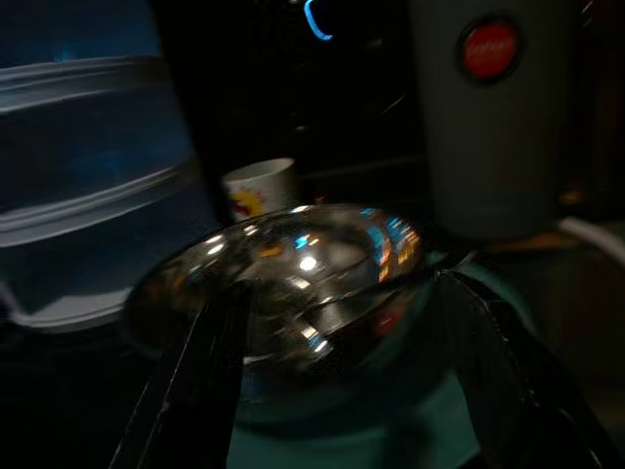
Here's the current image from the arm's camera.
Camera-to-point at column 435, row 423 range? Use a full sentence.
The estimated depth of the point at column 435, row 423 from the camera is 0.173 m.
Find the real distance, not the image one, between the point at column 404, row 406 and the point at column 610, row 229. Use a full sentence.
A straight line from the point at column 404, row 406 to the point at column 610, row 229 would be 0.295 m long.
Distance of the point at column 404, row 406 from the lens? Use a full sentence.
Judging by eye, the point at column 404, row 406 is 0.183 m from the camera.
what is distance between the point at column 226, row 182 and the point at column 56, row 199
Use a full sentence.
Going straight from the point at column 226, row 182 to the point at column 56, row 199 covers 0.165 m.
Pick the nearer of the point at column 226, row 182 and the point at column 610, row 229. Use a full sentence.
Out of the point at column 226, row 182 and the point at column 610, row 229, closest to the camera is the point at column 610, row 229.
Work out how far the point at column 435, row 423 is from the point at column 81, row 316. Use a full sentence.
The distance of the point at column 435, row 423 from the point at column 81, row 316 is about 0.336 m.
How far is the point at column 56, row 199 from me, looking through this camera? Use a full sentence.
Looking through the camera, the point at column 56, row 199 is about 0.368 m away.
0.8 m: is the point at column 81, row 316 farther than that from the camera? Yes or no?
No
